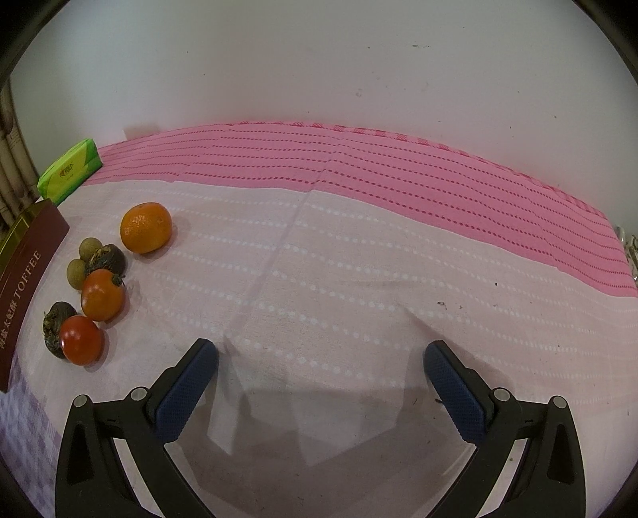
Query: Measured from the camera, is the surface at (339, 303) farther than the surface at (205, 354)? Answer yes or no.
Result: yes
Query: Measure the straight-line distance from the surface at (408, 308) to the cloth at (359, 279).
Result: 3.2 centimeters
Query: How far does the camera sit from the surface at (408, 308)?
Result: 12.6 centimeters
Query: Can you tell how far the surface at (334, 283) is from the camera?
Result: 13.6 centimeters
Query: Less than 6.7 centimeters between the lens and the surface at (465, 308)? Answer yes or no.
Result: no
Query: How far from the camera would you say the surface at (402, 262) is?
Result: 14.5 centimeters
